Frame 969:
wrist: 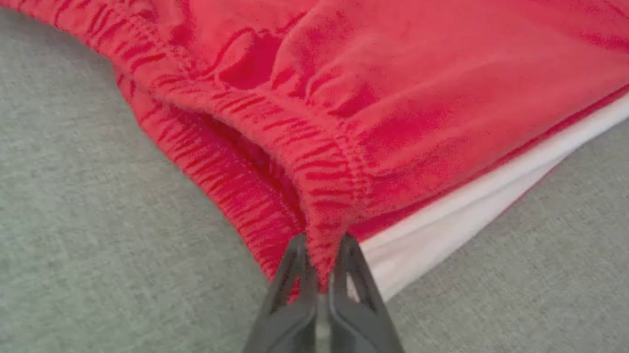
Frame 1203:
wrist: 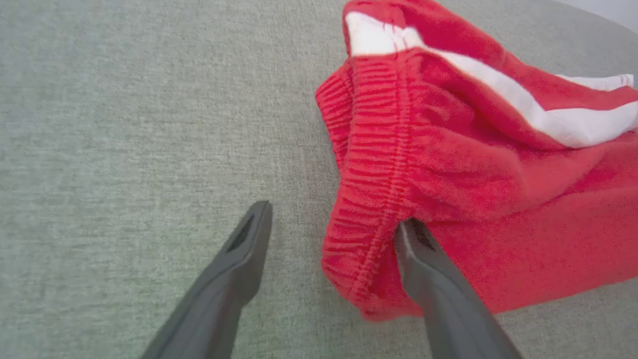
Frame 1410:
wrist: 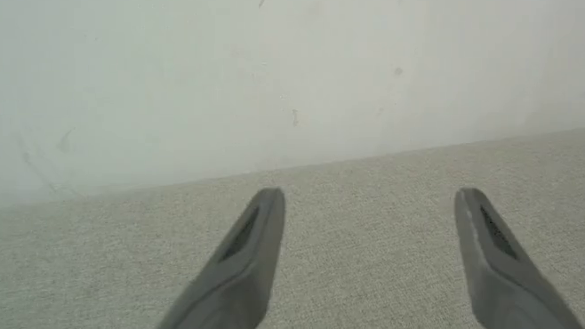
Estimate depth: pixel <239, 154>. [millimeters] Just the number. 521
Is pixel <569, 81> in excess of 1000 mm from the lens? No
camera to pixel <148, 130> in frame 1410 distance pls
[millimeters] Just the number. 487
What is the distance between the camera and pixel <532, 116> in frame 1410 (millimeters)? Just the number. 574
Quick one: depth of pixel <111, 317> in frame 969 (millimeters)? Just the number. 115
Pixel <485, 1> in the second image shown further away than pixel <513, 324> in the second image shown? Yes
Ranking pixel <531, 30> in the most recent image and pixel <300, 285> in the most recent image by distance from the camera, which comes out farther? pixel <531, 30> in the most recent image
